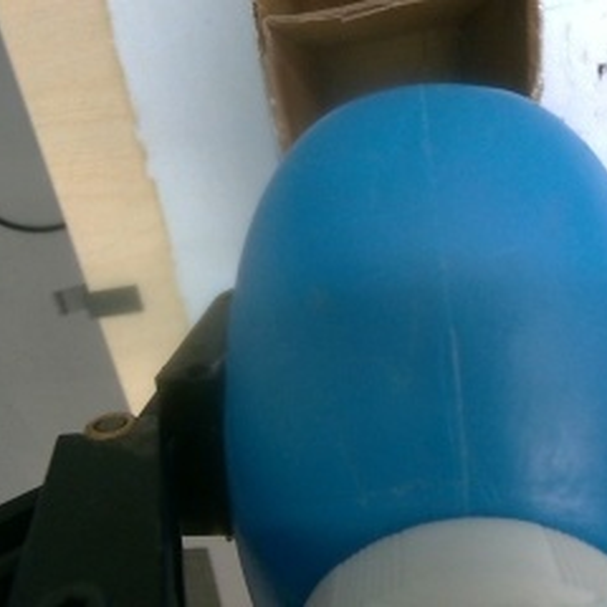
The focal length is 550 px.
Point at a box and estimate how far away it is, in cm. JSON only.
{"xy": [416, 54], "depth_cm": 33.9}
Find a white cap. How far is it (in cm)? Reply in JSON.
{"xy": [466, 562], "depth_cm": 5.4}
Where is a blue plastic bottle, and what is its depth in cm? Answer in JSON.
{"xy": [459, 385], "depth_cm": 6.4}
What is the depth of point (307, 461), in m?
0.065
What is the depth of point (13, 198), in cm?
103.6
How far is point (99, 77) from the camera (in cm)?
36.8
